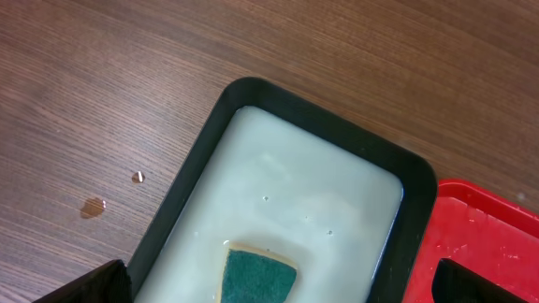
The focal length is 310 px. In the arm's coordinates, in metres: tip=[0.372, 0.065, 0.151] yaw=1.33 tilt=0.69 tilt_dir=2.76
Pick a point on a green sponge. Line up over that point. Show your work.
Green sponge: pixel (259, 275)
Going straight down, the gripper lands at: (257, 252)
Offset right in the picture ~ 0.002 m
Offset up in the picture ~ -0.017 m
Picture right, in the arm's axes = (cos(yaw), sin(yaw)) = (cos(1.33), sin(1.33)) = (0.238, 0.971)
Picture up, in the arm's axes = (-sin(yaw), cos(yaw)) = (-0.971, 0.238)
Move = offset right * picture right + offset up * picture up = 0.002 * (0.238, 0.971) + (-0.017) * (-0.971, 0.238) = (0.017, -0.002) m
New position = tip + move = (0.372, 0.065) + (0.017, -0.002) = (0.389, 0.063) m
Distance to move = sqrt(0.017**2 + (-0.002)**2) = 0.017 m
Lined up before the move (within 0.02 m)? 0.017 < 0.02, so yes
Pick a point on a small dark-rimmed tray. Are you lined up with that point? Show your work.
Small dark-rimmed tray: pixel (251, 92)
Going straight down, the gripper lands at: (257, 252)
Offset right in the picture ~ -0.010 m
Offset up in the picture ~ 0.131 m
Picture right, in the arm's axes = (cos(yaw), sin(yaw)) = (cos(1.33), sin(1.33)) = (0.238, 0.971)
Picture up, in the arm's axes = (-sin(yaw), cos(yaw)) = (-0.971, 0.238)
Move = offset right * picture right + offset up * picture up = -0.010 * (0.238, 0.971) + 0.131 * (-0.971, 0.238) = (-0.130, 0.021) m
New position = tip + move = (0.372, 0.065) + (-0.130, 0.021) = (0.242, 0.086) m
Distance to move = sqrt((-0.130)**2 + 0.021**2) = 0.132 m
Lined up (within 0.02 m)? 0.132 >= 0.02, so no
